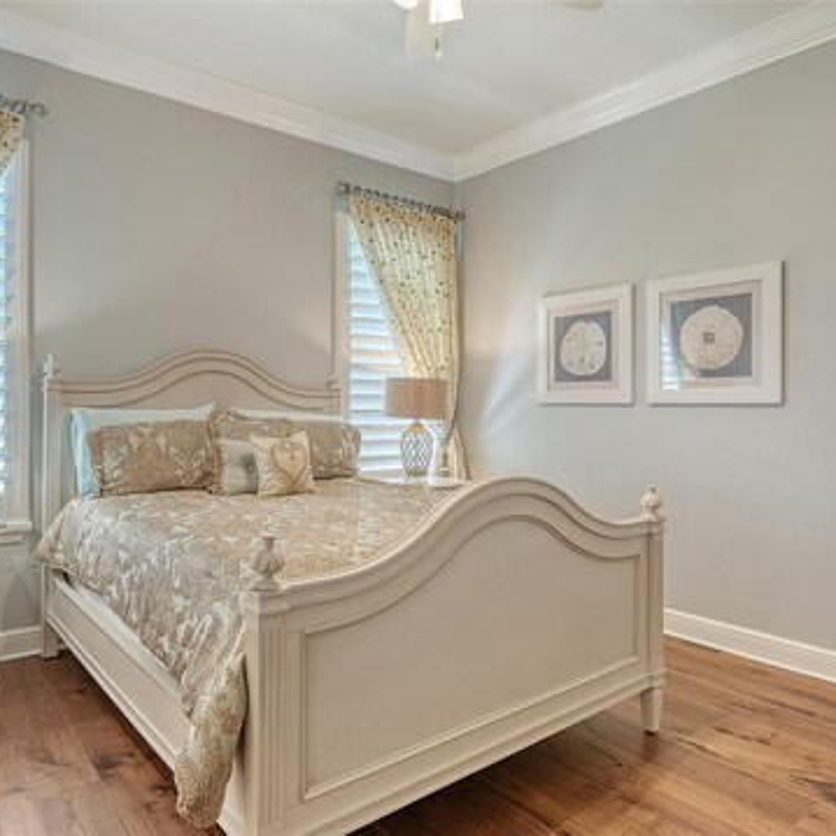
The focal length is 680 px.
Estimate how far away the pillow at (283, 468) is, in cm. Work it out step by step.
Opposite edges: (280, 437), (285, 495)
Real size ~ 26.3 cm
Size in the image = sqrt((285 - 280)**2 + (495 - 437)**2) = 58 px
Depth = focal length * real size / size in the image = 680 * 26.3 / 58 = 308.3 cm
